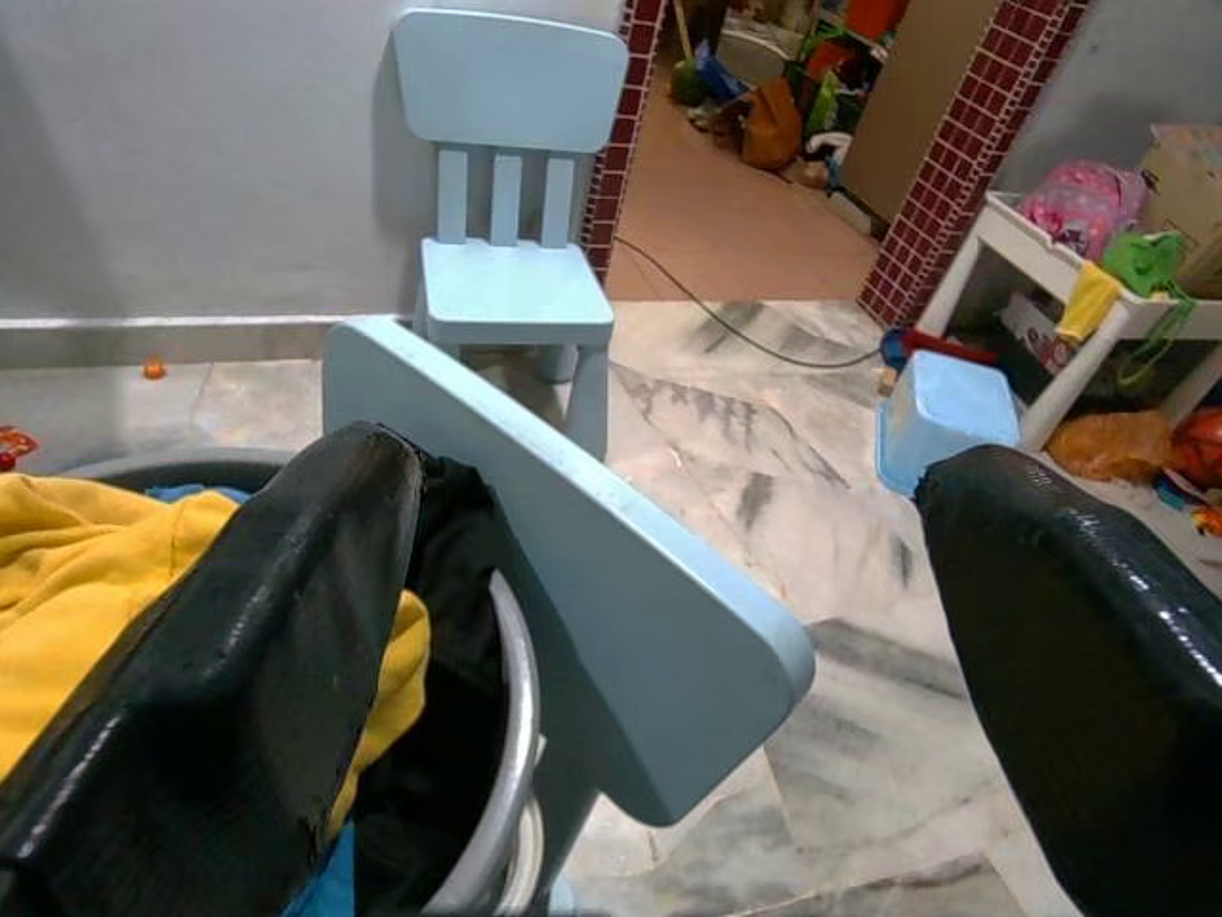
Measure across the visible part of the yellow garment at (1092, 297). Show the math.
Actual size ≈ 13.5 cm
Endpoints: (1072, 339), (1105, 273)
Size in pixels = sqrt((1105 - 1072)^2 + (339 - 273)^2) = 74 px
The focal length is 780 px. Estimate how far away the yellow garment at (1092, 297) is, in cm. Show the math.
Distance = focal length * actual size / size in pixels = 780 * 13.5 / 74 = 142.3 cm
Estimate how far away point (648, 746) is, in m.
0.444
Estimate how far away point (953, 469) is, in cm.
9.5
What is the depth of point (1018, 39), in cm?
157.8
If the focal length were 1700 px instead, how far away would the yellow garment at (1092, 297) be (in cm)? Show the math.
Distance = focal length * actual size / size in pixels = 1700 * 13.5 / 74 = 310.1 cm
